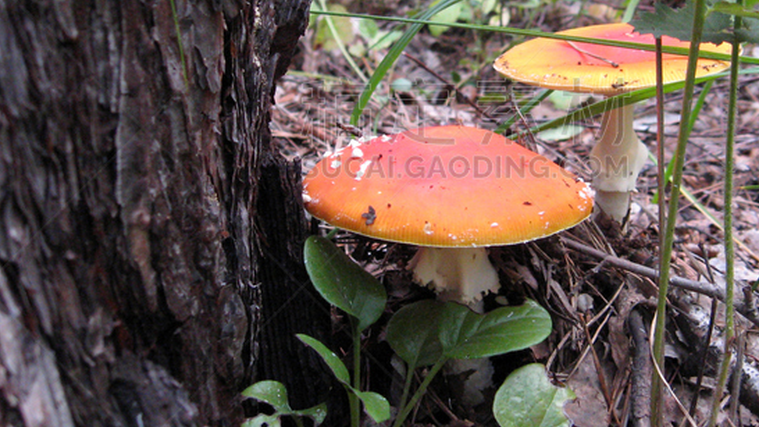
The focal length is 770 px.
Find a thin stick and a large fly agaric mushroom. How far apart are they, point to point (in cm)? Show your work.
Thin stick: pixel (642, 404), depth ≈ 33.5 cm
Large fly agaric mushroom: pixel (446, 199), depth ≈ 31.3 cm
Difference in the image plane ≈ 12.4 cm
Depth difference = 33.5 - 31.3 = 2.2 cm
Total distance = sqrt(difference in the image plane^2 + depth difference^2) = sqrt(12.4^2 + 2.2^2) = 12.6 cm
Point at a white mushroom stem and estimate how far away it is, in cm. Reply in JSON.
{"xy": [616, 162], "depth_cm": 44.0}
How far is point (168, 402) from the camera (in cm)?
24.8
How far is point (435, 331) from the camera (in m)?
0.32
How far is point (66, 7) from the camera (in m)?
0.22
